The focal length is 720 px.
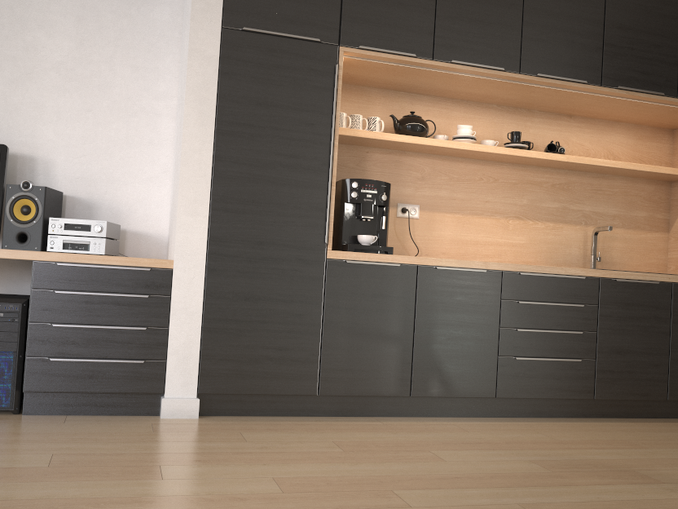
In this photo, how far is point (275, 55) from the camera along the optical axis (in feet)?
11.8

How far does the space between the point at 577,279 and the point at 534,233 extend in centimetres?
67

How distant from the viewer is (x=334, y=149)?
369cm

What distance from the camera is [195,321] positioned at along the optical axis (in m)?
3.47

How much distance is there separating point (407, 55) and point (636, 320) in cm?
201

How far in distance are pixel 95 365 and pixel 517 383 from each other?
2.21 m

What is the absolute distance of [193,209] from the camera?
3470 mm

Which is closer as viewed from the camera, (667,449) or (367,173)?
(667,449)

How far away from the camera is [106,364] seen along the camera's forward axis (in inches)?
132

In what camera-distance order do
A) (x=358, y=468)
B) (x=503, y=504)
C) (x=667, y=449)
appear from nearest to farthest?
(x=503, y=504) < (x=358, y=468) < (x=667, y=449)

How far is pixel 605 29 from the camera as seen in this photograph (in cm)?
417

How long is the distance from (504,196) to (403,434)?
1.89m

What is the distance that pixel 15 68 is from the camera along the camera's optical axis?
3.81 m

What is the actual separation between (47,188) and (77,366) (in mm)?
926

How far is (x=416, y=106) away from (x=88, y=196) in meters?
2.01

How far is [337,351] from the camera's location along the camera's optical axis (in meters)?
3.67

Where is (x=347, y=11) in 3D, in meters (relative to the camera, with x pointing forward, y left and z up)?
(3.72, -0.04, 1.25)

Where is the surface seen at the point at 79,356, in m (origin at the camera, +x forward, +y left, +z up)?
(3.32, 1.19, -0.47)

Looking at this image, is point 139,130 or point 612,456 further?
point 139,130

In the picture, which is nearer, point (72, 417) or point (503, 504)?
point (503, 504)

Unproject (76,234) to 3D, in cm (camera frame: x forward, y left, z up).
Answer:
(357, 130, 10)

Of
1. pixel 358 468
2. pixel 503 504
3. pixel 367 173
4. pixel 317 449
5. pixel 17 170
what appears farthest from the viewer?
pixel 367 173

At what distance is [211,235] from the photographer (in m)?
3.50
